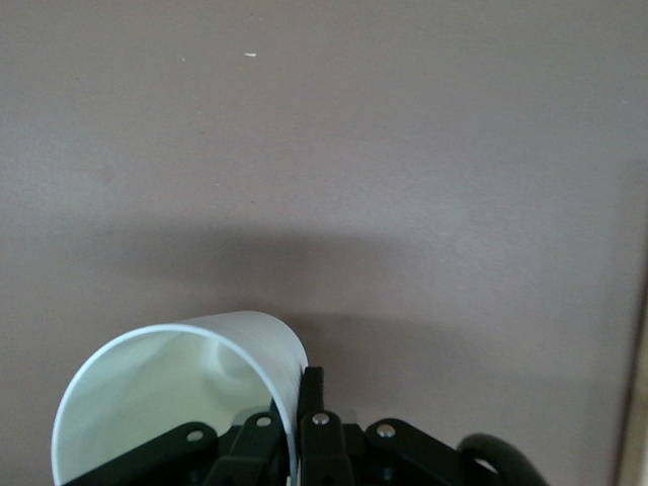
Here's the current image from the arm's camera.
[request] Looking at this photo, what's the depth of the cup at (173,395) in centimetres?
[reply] roughly 17.5 cm
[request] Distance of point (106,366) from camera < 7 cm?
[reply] no
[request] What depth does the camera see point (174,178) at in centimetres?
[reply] roughly 22.2 cm
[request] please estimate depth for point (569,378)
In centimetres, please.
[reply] roughly 20.3 cm
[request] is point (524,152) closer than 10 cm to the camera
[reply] no
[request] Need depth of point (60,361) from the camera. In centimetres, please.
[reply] roughly 22.9 cm
